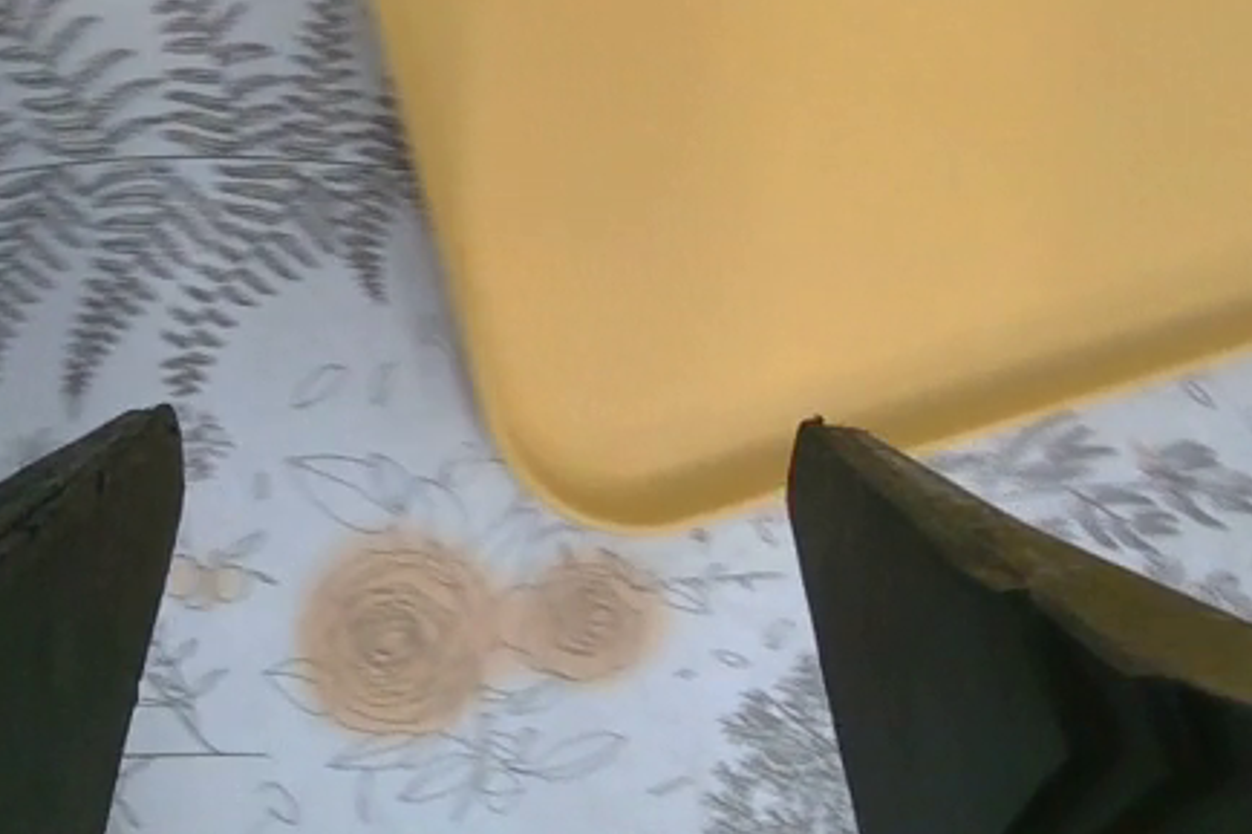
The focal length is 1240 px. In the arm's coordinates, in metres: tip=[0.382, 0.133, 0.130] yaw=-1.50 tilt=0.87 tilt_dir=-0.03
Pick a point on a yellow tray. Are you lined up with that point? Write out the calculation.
Yellow tray: pixel (846, 30)
Where the gripper would land if lowered straight down: (422, 384)
Gap right in the image ≈ 0.092 m
Gap up in the image ≈ 0.078 m
Image right, in the arm's axes = (cos(yaw), sin(yaw)) = (cos(-1.50), sin(-1.50)) = (0.071, -0.997)
Image up, in the arm's axes = (-sin(yaw), cos(yaw)) = (0.997, 0.071)
Move = gap right × image right + gap up × image up = 0.092 × (0.071, -0.997) + 0.078 × (0.997, 0.071) = (0.084, -0.086) m
New position = tip + move = (0.382, 0.133) + (0.084, -0.086) = (0.466, 0.047) m
Length of the move = √(0.084² + (-0.086)²) = 0.120 m
Lined up (within 0.02 m)? 0.120 ≥ 0.02, so no
